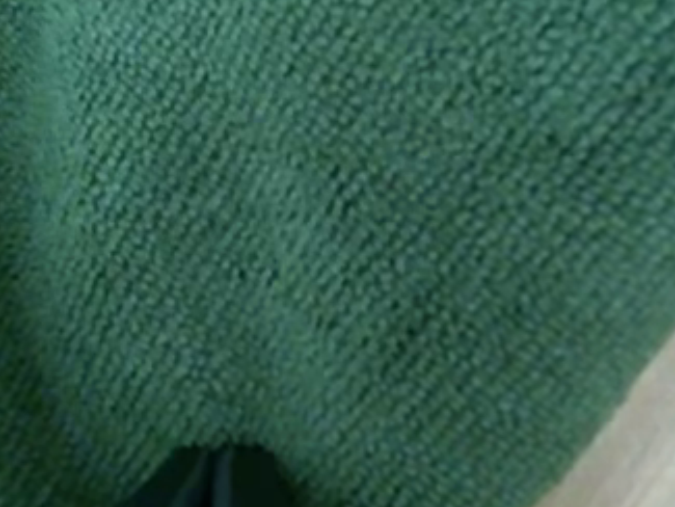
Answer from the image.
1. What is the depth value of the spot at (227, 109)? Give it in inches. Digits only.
4.2
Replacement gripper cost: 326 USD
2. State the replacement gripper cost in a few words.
326 USD
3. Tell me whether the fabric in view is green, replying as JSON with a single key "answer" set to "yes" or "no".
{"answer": "yes"}
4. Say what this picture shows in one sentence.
A close-up of green, textured fabric, possibly a towel or cloth, lying on a light brown surface.
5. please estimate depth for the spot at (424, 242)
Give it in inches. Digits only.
3.9
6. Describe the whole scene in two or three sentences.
Green fabric with a bumpy, looped texture fills nearly all of the slightly blurry view. A pale brown surface shows in the bottom right corner. A dark object, probably part of the gripper, pokes in at the bottom edge left of centre.
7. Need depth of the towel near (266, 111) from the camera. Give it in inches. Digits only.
4.1
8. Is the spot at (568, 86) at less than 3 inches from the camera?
nope
